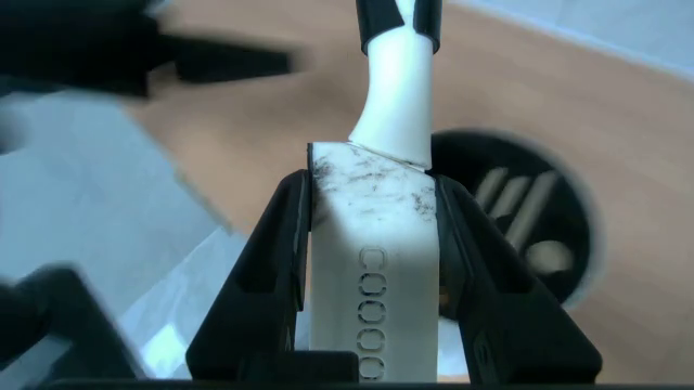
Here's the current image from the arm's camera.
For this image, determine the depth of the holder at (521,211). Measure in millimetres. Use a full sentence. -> The depth of the holder at (521,211) is 223mm.
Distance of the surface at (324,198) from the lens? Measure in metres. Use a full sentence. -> Measured from the camera, the surface at (324,198) is 0.123m away.
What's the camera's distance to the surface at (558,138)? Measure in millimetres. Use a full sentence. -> The z-distance from the camera to the surface at (558,138) is 470mm.
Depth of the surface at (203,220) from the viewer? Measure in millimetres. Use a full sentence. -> The estimated depth of the surface at (203,220) from the camera is 1356mm.
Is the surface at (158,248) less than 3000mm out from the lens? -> yes
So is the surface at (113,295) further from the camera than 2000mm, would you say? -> no
